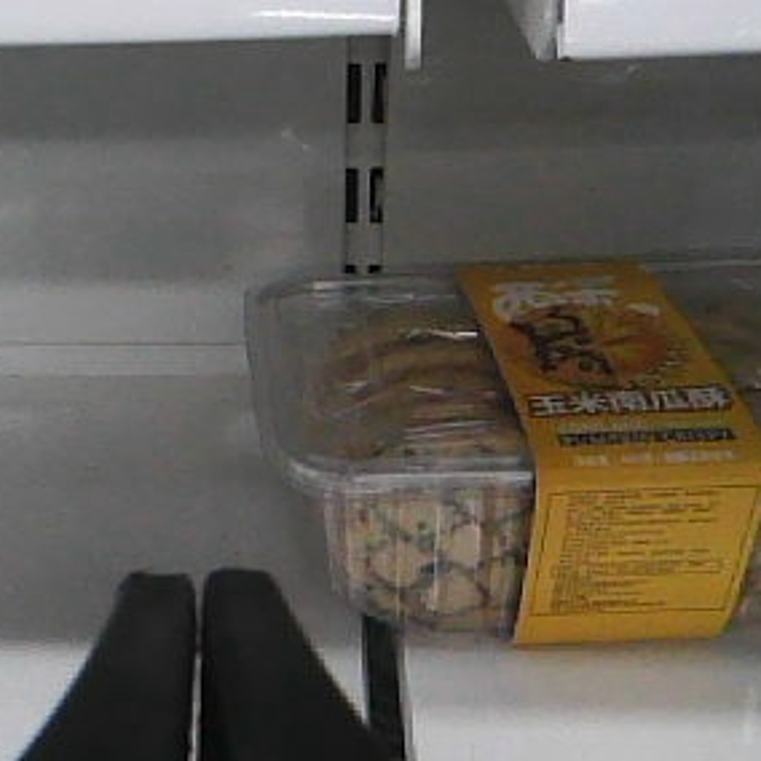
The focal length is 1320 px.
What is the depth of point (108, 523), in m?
0.544
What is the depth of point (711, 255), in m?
0.541
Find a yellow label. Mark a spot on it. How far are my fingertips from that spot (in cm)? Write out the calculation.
Where the fingertips would meet: pixel (190, 666), depth: about 12.0 cm
Yellow label: pixel (652, 448), depth: about 40.6 cm
Forward = object depth - fingertip depth = 40.6 - 12.0 = 28.6 cm
Right of the fingertips: about 14.2 cm
Down from the fingertips: about 0.4 cm
Straight-line distance = sqrt(forward^2 + right^2 + down^2) = sqrt(28.6^2 + 14.2^2 + 0.4^2) = 31.9 cm
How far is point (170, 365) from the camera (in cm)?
64.8
